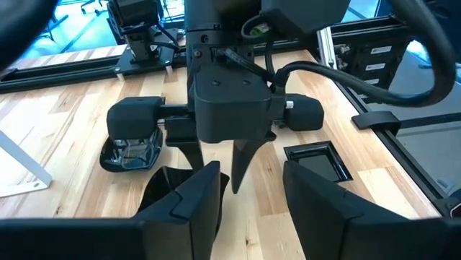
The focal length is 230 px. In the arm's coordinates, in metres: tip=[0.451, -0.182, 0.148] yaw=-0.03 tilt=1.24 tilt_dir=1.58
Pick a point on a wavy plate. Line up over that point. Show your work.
Wavy plate: at (133, 147)
Where the gripper would land: below the image
Offset right in the image ≈ -0.163 m
Offset up in the image ≈ 0.162 m
Image right, in the arm's axes = (cos(yaw), sin(yaw)) = (cos(-0.03), sin(-0.03)) = (1.000, -0.030)
Image up, in the arm's axes = (-sin(yaw), cos(yaw)) = (0.030, 1.000)
Move = offset right * image right + offset up * image up = -0.163 * (1.000, -0.030) + 0.162 * (0.030, 1.000) = (-0.158, 0.167) m
Target = tip + move = (0.451, -0.182) + (-0.158, 0.167) = (0.293, -0.015) m
Distance to move = sqrt((-0.158)^2 + 0.167^2) = 0.230 m
Lined up before the move (within 0.02 m)? 0.230 >= 0.02, so no
